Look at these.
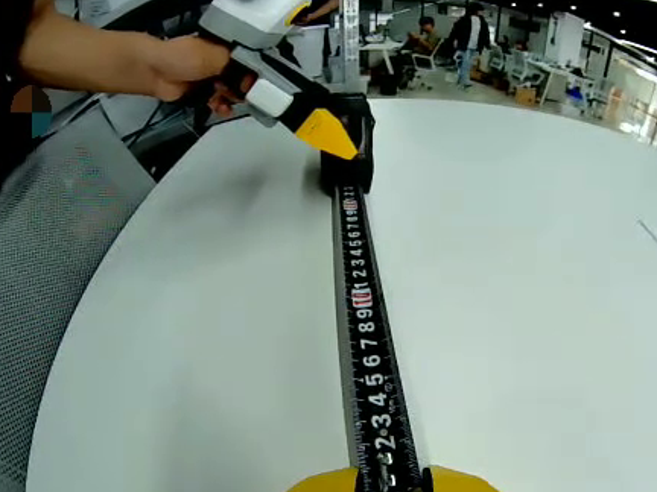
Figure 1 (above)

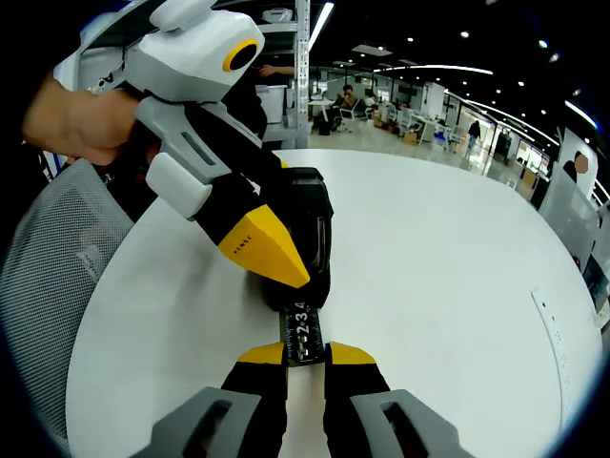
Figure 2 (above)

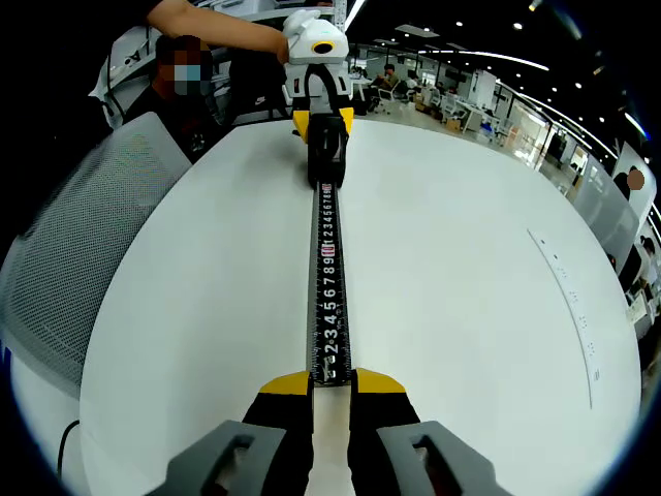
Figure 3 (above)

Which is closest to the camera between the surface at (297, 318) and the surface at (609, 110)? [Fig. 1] surface at (297, 318)
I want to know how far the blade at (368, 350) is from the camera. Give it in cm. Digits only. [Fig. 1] 14.6
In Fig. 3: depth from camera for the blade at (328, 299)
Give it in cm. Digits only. 15.1
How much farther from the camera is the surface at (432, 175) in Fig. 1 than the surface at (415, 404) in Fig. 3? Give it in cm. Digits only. 18.6
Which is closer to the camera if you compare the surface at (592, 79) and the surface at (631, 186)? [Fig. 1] surface at (631, 186)
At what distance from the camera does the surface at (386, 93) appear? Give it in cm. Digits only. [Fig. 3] 358.4
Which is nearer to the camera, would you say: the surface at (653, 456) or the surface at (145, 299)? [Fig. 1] surface at (653, 456)
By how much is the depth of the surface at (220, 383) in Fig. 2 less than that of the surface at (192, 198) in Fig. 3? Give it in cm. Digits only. 15.0
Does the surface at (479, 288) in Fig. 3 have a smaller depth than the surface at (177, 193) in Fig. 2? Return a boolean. false
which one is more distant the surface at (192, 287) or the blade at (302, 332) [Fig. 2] surface at (192, 287)
